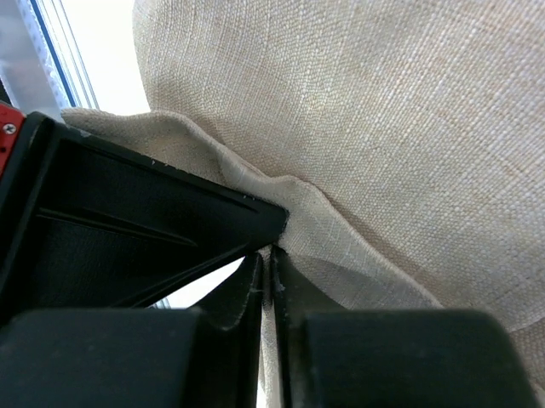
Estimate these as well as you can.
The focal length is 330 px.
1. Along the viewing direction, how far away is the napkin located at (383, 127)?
9.0 centimeters
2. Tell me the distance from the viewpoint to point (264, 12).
10.5 centimeters
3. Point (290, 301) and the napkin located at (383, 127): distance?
5.3 centimeters
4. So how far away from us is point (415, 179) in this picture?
8.8 centimeters
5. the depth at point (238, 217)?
12.1 centimeters
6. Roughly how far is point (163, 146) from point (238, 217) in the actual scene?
4.5 centimeters
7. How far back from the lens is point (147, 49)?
14.3 centimeters
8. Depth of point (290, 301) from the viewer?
8.5 centimeters
